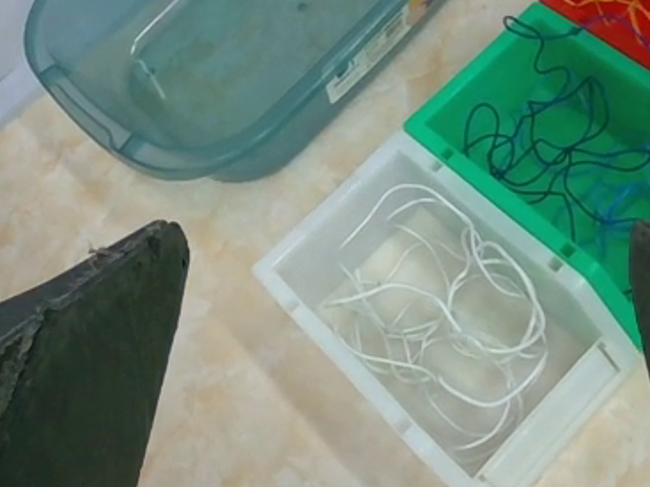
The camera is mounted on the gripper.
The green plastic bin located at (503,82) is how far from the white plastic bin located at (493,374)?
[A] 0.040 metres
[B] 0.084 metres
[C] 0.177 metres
[C] 0.177 metres

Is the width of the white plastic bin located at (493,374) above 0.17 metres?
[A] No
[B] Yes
[A] No

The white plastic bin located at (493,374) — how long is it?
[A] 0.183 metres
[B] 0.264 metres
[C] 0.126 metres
[A] 0.183 metres

